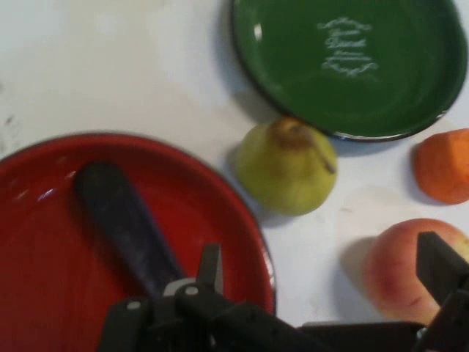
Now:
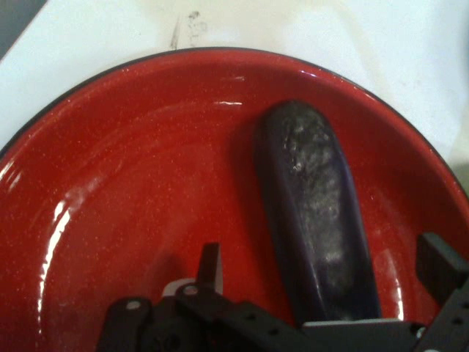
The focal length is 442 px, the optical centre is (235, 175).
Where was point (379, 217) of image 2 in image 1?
[183, 209]
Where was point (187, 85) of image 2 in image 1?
[15, 179]
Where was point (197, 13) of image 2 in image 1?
[11, 118]
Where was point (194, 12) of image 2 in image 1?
[8, 119]
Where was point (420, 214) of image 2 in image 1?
[203, 198]
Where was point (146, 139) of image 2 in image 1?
[3, 224]
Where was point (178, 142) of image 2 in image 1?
[27, 216]
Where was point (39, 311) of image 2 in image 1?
out of view
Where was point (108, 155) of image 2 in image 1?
out of view
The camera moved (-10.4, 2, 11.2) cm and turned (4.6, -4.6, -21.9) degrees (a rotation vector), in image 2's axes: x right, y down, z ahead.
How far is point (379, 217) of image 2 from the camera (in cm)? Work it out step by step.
In image 1: (183, 209)
Lens distortion: small
Without the rotation = (183, 209) rotated by (-4.6, 4.6, 21.9) degrees = (202, 229)
Parallax in x = 202 − 379 = -177 px
Pixels from centre = 202 − 235 = -33 px
Depth = (focal length × move right − pixels from centre × move ahead) ÷ parallax = (442 × (-10.4) − (-33) × 11.2) ÷ (-177) = (-4596.8 − (-369.6)) ÷ (-177) = -4227.2 ÷ (-177) = 23.9 cm
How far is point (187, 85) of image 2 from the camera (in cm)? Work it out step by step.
In image 1: (15, 179)
Lens distortion: small
Without the rotation = (15, 179) rotated by (-4.6, 4.6, 21.9) degrees = (65, 140)
Parallax in x = 65 − 187 = -122 px
Pixels from centre = 65 − 235 = -170 px
Depth = (focal length × move right − pixels from centre × move ahead) ÷ parallax = (442 × (-10.4) − (-170) × 11.2) ÷ (-122) = (-4596.8 − (-1904)) ÷ (-122) = -2692.8 ÷ (-122) = 22.1 cm
